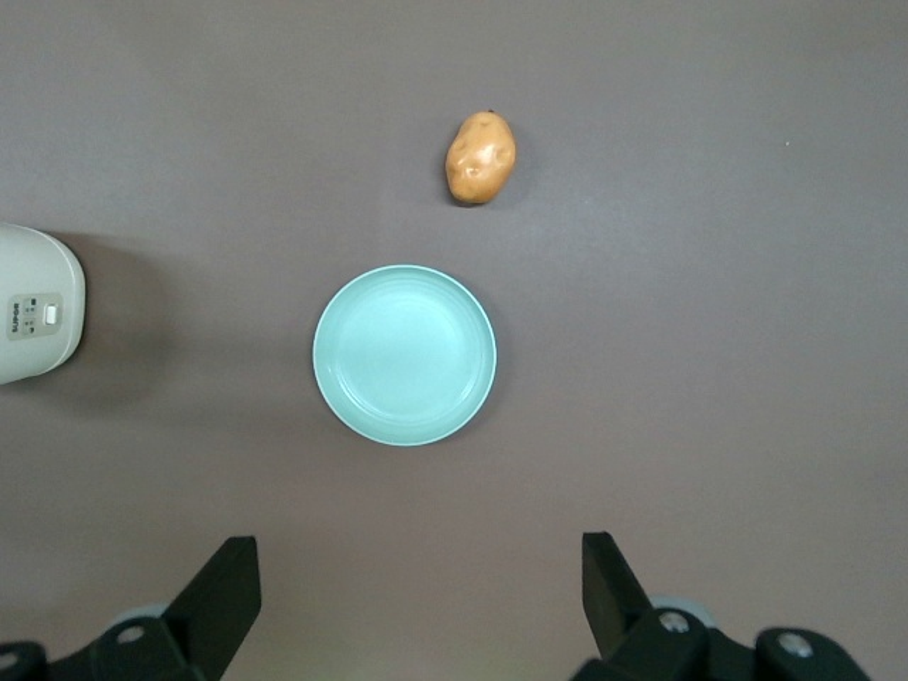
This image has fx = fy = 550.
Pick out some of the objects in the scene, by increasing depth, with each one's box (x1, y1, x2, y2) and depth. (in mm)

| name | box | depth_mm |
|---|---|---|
| white appliance | [0, 223, 85, 384] | 525 |
| brown potato | [445, 111, 516, 204] | 541 |
| turquoise plate | [314, 265, 497, 445] | 607 |

